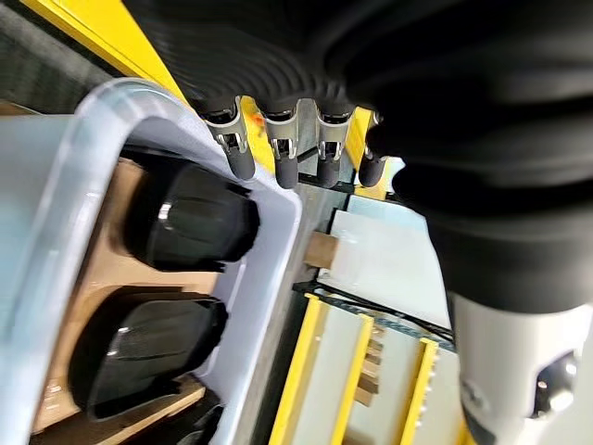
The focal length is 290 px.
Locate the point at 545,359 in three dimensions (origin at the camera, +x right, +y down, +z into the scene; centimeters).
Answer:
(5.0, 2.5, 6.0)

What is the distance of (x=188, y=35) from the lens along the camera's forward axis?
0.222ft

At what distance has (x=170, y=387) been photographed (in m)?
0.41

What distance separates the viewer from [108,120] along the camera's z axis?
199 millimetres

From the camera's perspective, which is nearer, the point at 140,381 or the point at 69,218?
the point at 69,218

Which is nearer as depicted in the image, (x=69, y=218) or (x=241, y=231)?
(x=69, y=218)

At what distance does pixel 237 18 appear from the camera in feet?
0.20

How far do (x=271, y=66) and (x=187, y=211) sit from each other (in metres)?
0.31

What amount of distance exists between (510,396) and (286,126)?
127mm

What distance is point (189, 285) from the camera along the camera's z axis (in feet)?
1.40

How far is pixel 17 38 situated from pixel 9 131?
0.35m

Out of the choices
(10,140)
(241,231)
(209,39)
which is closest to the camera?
(209,39)

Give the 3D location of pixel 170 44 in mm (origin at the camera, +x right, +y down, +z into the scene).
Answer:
(-33, -48, 72)

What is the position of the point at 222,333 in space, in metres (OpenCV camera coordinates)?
(-0.147, 0.171, 0.534)

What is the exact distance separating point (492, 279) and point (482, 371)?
27mm

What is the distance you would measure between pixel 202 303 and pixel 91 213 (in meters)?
0.26

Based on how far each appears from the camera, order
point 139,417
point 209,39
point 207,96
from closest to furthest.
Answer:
point 209,39
point 207,96
point 139,417

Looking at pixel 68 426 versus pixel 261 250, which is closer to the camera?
pixel 68 426

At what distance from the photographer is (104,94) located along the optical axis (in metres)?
0.20

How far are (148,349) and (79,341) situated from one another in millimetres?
96

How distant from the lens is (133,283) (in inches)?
12.96

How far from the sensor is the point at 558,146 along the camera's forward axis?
0.04 m

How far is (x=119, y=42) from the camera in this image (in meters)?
0.44
